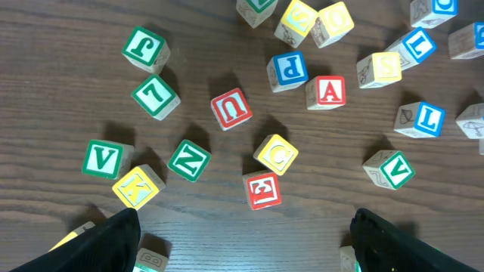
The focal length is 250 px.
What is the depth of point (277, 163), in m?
0.232
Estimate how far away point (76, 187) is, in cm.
23.8
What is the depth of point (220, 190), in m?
0.254
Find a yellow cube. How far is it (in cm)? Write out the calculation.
Location: (276, 154)
Edge pixels: (261, 142), (290, 164)
Span in the image = √((290 − 261)² + (164 − 142)²) = 36 px
Actual span ≈ 3.4 cm
Depth = focal length × actual span ÷ span in the image = 250 × 3.4 ÷ 36 = 23.6 cm
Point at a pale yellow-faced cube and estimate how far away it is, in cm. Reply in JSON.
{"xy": [379, 67], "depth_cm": 24.9}
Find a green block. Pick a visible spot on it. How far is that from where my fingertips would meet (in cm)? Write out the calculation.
Where the fingertips would meet: pixel (241, 223), depth ≈ 9.5 cm
Green block: pixel (190, 159), depth ≈ 22.2 cm
Forward = object depth − fingertip depth = 22.2 − 9.5 = 12.7 cm
Right of the fingertips ≈ -4.7 cm
Down from the fingertips ≈ -1.3 cm
Total distance = √(forward² + right² + down²) = √(12.7² + (-4.7)² + (-1.3)²) = 13.6 cm
